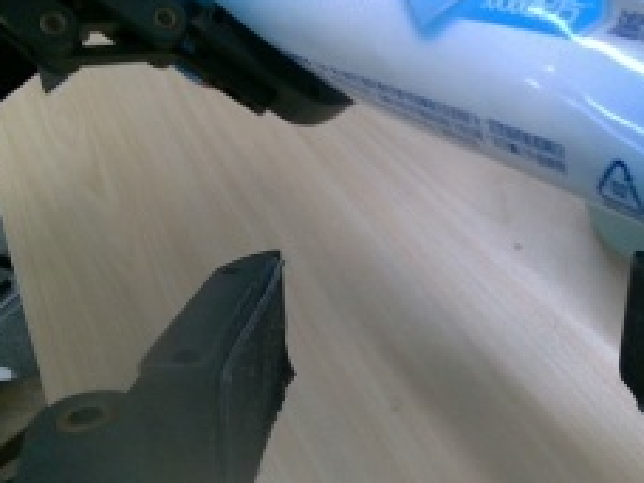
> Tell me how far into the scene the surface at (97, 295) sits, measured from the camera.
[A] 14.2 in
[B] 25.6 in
A
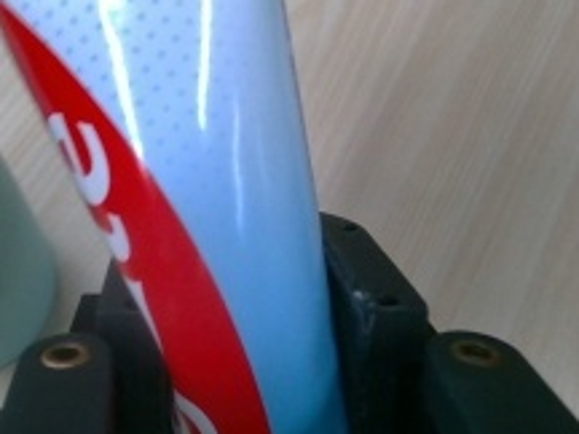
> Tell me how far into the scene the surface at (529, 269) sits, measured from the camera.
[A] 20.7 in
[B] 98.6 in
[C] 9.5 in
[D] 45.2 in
C
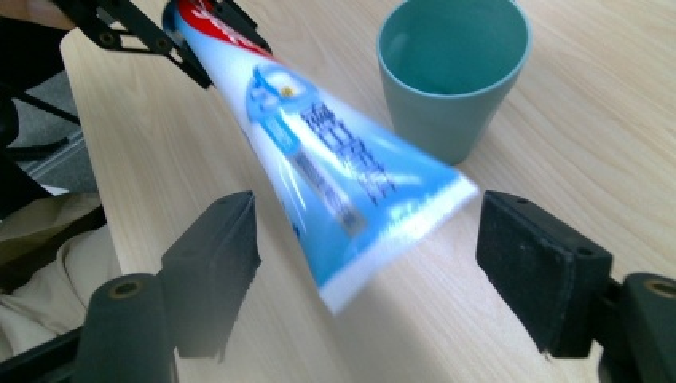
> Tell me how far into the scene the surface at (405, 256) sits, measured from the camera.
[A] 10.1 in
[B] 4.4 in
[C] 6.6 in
A
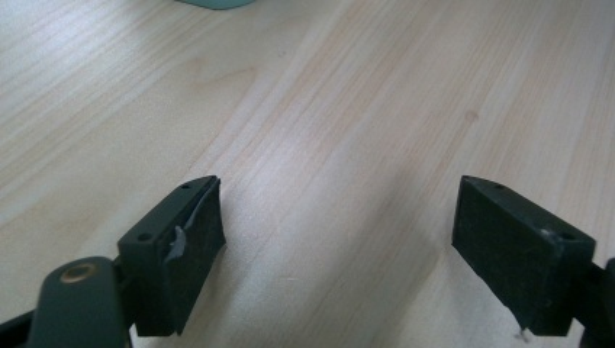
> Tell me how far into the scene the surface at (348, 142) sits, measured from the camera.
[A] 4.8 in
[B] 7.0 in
A
